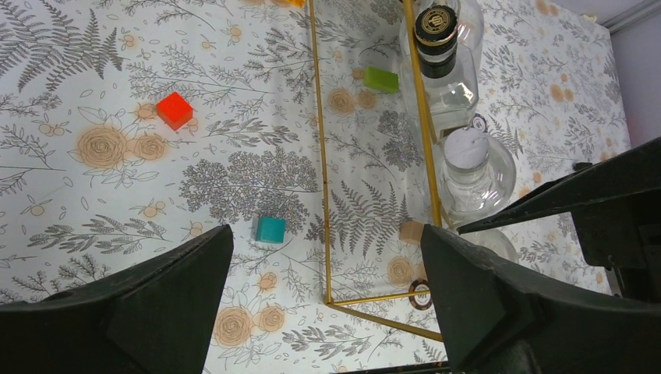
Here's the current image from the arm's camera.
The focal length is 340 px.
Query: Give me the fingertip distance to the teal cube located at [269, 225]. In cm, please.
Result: 21.5 cm.
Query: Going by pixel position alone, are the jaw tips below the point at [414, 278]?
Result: No.
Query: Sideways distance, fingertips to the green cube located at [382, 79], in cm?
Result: Right 7.3 cm.
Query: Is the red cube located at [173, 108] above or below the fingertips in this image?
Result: Above.
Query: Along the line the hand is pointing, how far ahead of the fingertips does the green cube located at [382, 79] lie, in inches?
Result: 13.7 in.
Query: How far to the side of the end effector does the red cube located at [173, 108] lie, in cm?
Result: Left 15.9 cm.
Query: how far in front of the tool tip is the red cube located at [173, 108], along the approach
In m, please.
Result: 0.199 m.
